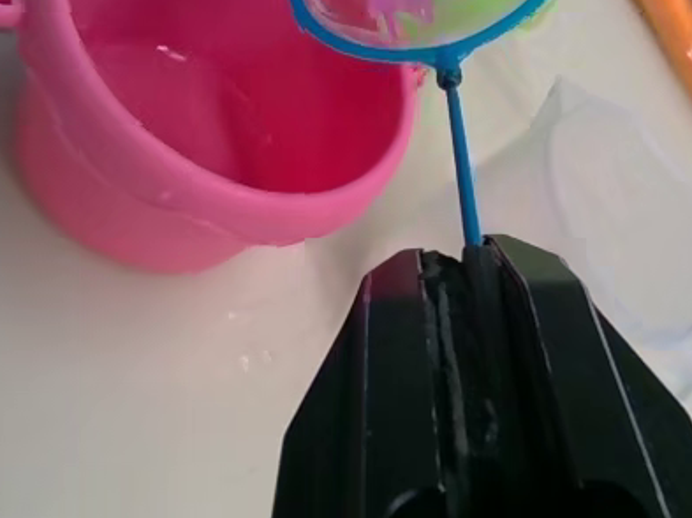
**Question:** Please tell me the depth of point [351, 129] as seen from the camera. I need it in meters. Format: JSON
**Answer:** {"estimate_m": 0.227}

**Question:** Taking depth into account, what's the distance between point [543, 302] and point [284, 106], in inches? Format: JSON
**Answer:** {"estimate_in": 7.8}

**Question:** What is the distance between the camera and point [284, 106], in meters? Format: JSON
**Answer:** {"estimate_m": 0.253}

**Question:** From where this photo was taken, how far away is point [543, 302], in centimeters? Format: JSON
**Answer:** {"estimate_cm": 6.9}

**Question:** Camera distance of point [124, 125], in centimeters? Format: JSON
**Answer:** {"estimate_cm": 16.0}

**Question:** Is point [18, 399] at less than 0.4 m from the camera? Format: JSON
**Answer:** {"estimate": true}

